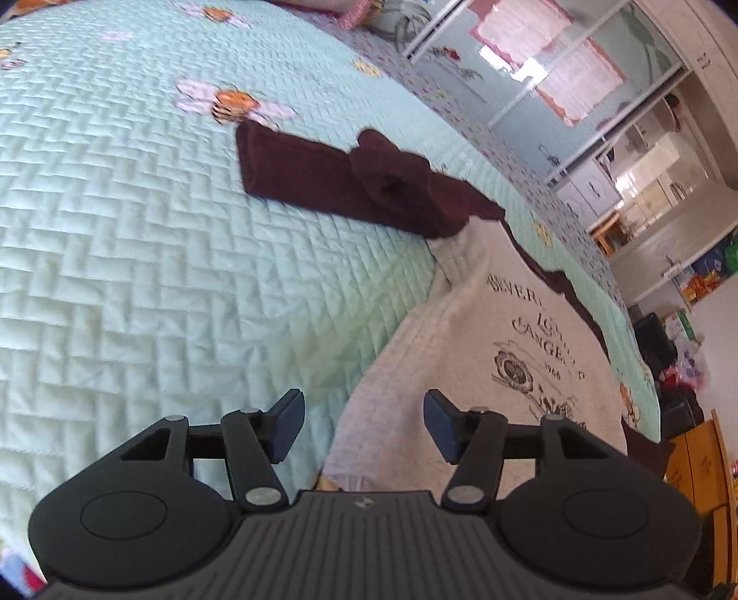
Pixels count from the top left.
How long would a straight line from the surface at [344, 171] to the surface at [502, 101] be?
Approximately 86 in
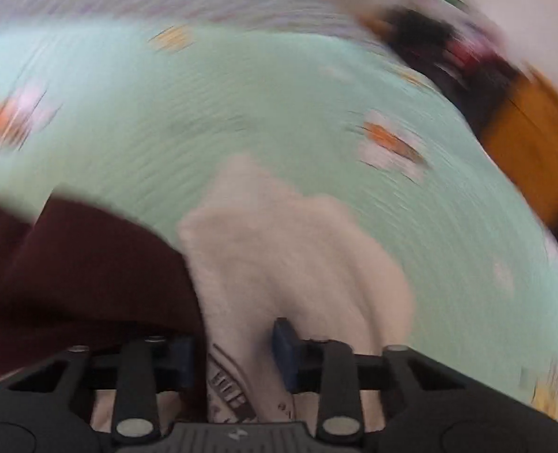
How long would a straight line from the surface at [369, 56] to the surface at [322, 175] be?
Approximately 21 in
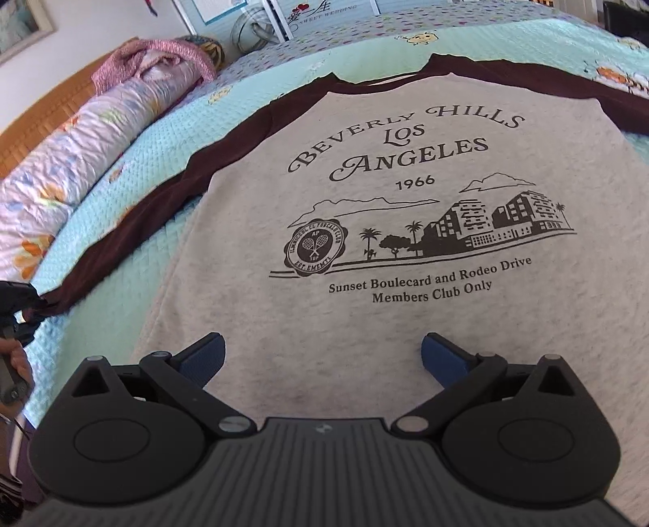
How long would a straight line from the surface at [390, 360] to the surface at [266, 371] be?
Approximately 3 in
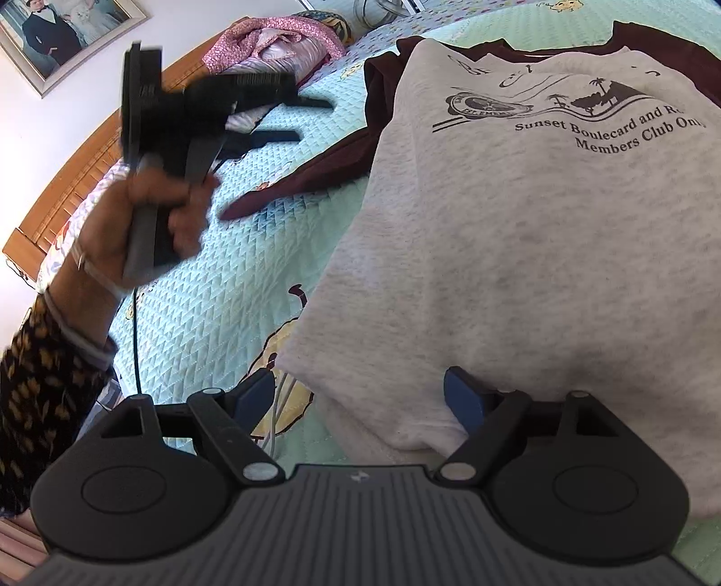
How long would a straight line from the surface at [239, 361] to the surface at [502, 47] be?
Approximately 17 in
